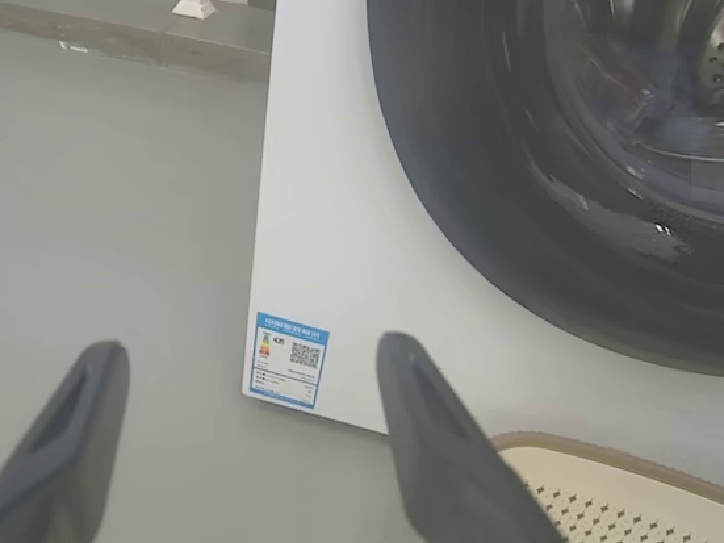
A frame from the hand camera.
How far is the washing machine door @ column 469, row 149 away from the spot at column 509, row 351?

Around 19.0 centimeters, point to point.

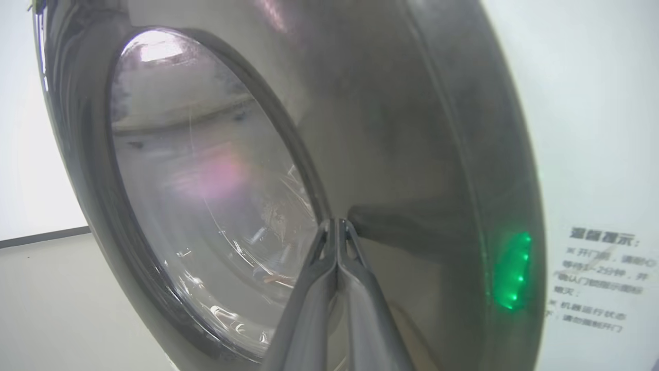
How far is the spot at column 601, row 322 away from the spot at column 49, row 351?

Around 103.8 centimeters, point to point.

